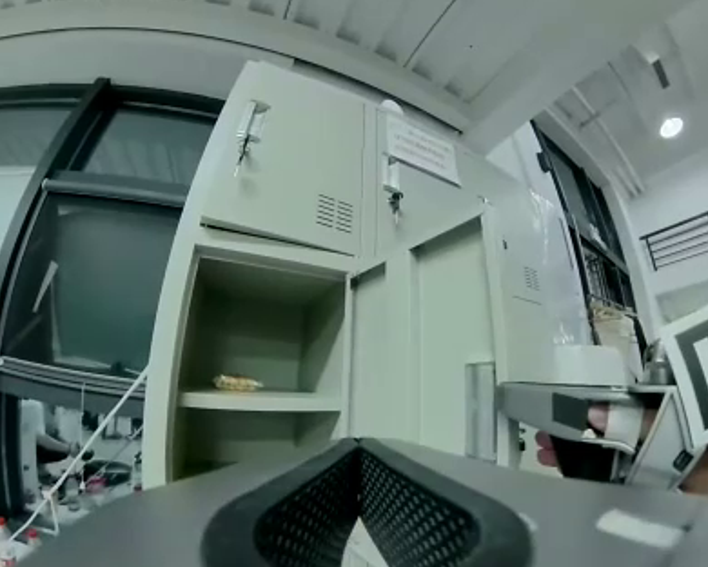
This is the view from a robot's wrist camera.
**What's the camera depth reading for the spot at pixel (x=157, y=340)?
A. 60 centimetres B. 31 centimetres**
B

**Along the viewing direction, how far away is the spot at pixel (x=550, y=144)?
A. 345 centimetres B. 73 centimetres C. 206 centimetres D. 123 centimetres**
A

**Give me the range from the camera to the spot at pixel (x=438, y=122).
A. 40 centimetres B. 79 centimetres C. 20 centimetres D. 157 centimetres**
D

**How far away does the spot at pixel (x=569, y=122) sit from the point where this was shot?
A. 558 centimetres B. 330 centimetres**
B

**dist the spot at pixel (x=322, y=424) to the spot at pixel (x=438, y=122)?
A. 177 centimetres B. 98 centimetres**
A

